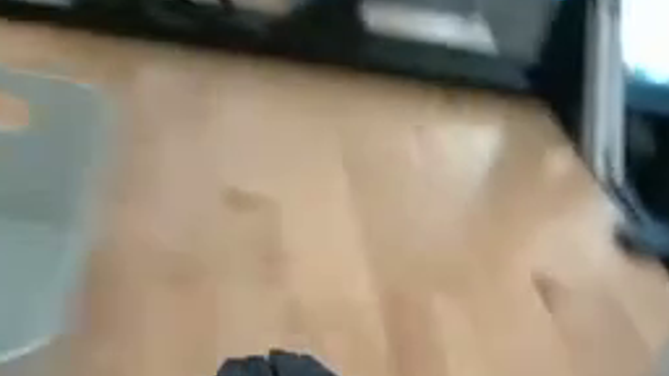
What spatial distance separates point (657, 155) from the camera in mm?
754

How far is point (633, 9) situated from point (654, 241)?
214 mm

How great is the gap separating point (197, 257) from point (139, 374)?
0.311 ft

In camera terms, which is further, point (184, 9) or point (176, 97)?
point (184, 9)

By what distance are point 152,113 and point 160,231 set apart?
0.455 ft

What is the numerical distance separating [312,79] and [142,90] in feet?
0.48

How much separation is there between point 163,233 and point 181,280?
39 mm

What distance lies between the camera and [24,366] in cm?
23.4

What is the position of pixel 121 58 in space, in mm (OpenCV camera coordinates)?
(-159, -96, 617)

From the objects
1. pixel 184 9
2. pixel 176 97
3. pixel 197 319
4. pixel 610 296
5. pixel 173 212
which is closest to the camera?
pixel 197 319

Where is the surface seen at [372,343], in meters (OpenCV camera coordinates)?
(0.016, 0.073, 0.404)

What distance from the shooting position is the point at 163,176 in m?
0.49

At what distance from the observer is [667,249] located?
1.798 feet

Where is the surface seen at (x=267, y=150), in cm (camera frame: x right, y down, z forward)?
(-4.5, -2.4, 54.8)

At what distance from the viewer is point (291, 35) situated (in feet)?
2.24

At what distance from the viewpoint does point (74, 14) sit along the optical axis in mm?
644

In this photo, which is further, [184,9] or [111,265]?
[184,9]

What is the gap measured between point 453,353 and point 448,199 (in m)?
0.15

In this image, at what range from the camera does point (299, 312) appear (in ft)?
1.34

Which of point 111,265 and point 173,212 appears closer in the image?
point 111,265

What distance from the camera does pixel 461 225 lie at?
0.53 m

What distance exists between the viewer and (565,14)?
0.70 meters

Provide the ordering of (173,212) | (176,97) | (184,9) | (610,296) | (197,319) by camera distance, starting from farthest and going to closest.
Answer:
(184,9) → (176,97) → (610,296) → (173,212) → (197,319)
